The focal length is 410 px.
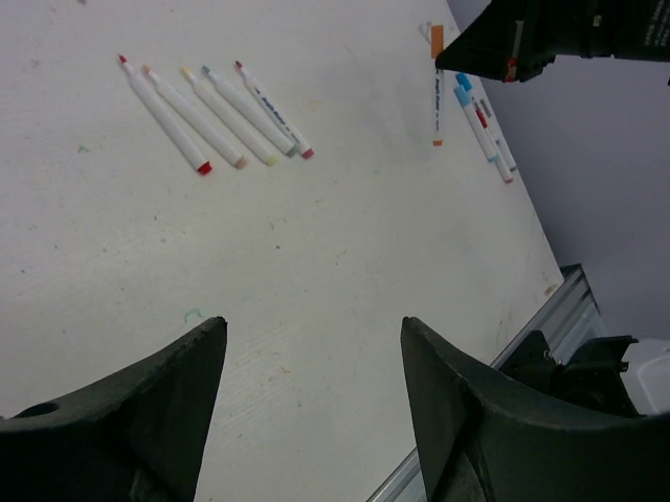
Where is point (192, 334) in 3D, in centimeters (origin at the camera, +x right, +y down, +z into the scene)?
(-4.4, 2.4, 12.0)

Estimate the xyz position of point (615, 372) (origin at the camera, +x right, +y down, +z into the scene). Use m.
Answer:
(0.264, 0.115, 0.390)

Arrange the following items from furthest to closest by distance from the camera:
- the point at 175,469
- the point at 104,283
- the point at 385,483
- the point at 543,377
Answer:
the point at 543,377, the point at 385,483, the point at 104,283, the point at 175,469

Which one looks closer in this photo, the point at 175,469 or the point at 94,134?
the point at 175,469

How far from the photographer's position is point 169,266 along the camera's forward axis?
31.7cm

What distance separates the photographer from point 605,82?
0.573 metres

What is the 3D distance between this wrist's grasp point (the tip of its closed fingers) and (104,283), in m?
0.214

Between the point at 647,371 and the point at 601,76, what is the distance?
1.381ft

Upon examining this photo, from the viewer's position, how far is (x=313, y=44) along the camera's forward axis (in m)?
0.453

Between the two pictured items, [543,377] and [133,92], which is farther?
[543,377]

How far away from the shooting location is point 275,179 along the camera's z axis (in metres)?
0.389

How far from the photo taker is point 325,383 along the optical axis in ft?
1.238

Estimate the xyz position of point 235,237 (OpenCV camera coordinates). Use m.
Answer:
(-0.092, -0.014, 0.354)

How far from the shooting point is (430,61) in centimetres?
57.6

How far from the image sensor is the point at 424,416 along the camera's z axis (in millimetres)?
113

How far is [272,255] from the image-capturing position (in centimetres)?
37.2

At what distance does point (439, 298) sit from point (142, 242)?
0.330 meters

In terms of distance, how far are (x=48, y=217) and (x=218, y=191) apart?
4.90 inches

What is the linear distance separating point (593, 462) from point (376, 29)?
1.867ft

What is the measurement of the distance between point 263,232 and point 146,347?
13.6cm

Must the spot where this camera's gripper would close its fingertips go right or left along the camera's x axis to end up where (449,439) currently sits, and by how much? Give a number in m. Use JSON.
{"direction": "right", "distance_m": 0.032}

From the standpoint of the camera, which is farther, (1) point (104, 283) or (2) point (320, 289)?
(2) point (320, 289)

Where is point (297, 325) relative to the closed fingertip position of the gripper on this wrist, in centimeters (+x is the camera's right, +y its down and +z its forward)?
(-3.2, 4.1, 22.5)

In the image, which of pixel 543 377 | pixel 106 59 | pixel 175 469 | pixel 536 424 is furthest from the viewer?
pixel 543 377

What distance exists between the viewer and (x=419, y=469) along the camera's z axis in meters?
0.418

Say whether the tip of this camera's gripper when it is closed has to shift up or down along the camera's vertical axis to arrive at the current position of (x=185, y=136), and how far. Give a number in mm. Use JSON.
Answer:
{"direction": "up", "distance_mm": 123}

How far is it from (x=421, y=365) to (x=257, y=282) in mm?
260
